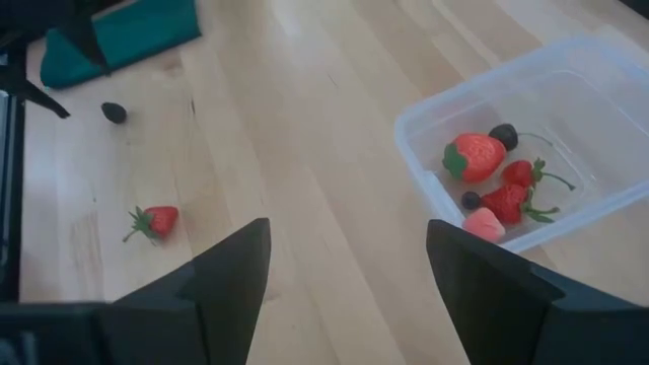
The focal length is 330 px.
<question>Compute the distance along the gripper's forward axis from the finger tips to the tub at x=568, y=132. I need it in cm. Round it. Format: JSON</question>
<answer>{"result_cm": 20}</answer>
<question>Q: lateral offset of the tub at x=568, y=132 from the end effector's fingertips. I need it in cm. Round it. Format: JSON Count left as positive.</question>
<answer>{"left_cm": -22}</answer>
